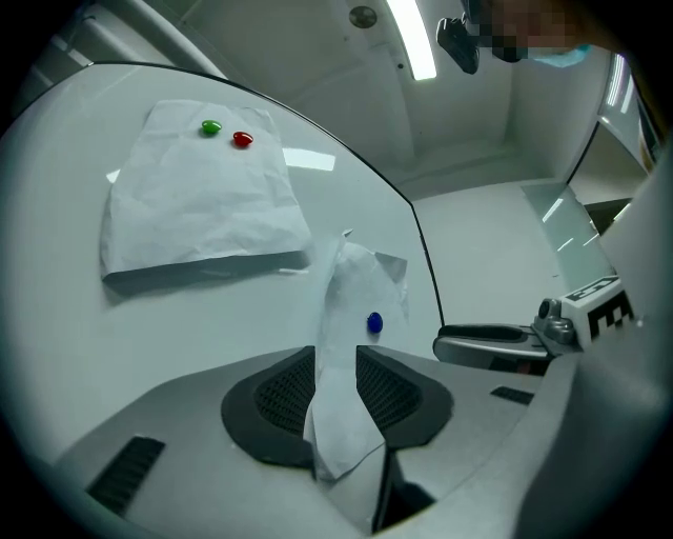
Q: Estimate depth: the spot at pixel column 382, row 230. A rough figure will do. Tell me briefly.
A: Roughly 0.33 metres.
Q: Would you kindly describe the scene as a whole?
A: A gripper with dark, textured pads is in front of a smooth, pale surface and has a crumpled white piece of material between its jaws. Another crumpled sheet and a few small, glossy coloured pieces are on the surface. A bright ceiling light shines above, and part of a person, blurred out, is at the top right.
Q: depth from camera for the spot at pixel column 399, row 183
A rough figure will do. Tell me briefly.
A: Depth: 1.86 metres.
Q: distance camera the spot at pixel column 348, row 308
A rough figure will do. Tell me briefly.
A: Approximately 0.19 metres.
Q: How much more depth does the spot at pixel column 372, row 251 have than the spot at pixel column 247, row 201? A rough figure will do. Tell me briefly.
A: 0.13 metres behind.
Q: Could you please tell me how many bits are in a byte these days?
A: Eight bits.
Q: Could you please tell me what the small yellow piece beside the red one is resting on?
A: It's actually green, and it's on a white sheet.
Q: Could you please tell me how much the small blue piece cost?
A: I'm sorry, but the photo doesn't show what it cost.
